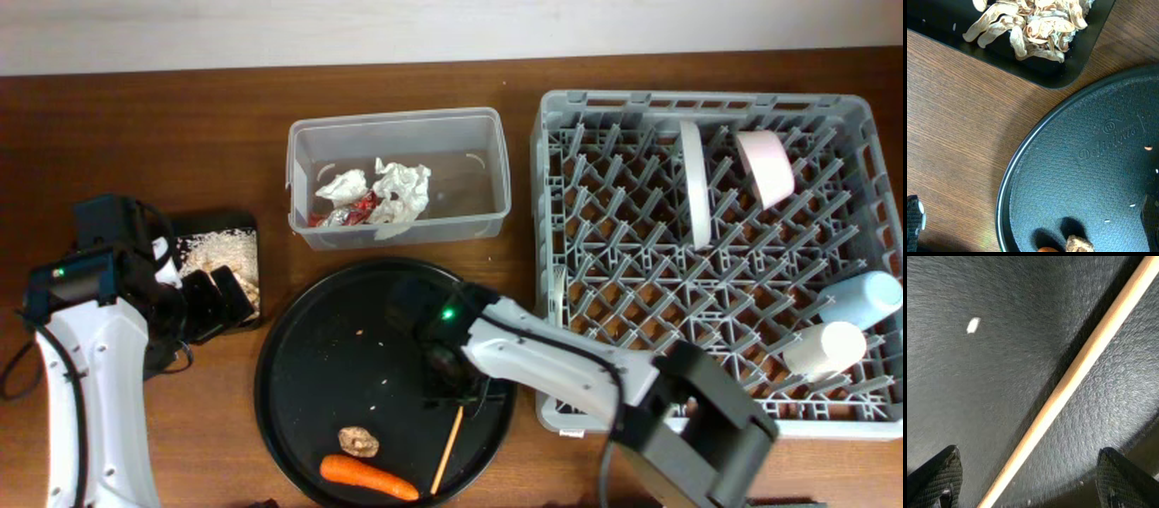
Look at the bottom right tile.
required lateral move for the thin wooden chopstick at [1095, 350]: Right.
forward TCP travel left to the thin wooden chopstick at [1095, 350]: 30 millimeters.
